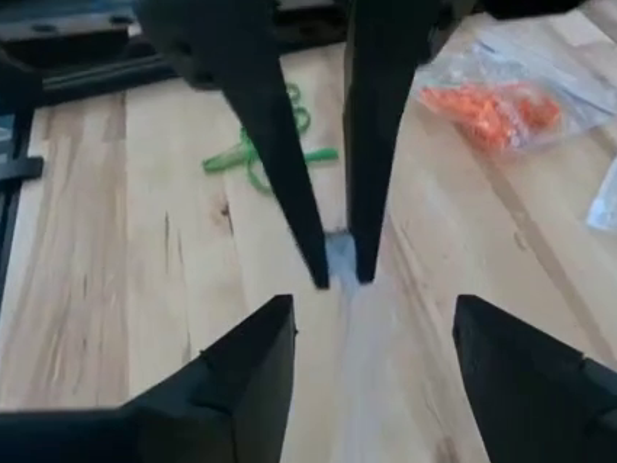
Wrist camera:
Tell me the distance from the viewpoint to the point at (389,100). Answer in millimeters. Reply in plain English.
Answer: The z-distance from the camera to the point at (389,100) is 118 mm.
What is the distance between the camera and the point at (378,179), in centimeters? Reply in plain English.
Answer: The point at (378,179) sits 12.2 cm from the camera.
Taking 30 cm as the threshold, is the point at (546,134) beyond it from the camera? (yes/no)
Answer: Yes
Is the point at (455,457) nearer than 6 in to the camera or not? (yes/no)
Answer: No
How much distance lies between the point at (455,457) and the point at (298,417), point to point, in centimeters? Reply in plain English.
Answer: Between the point at (455,457) and the point at (298,417), the distance is 9.9 cm.
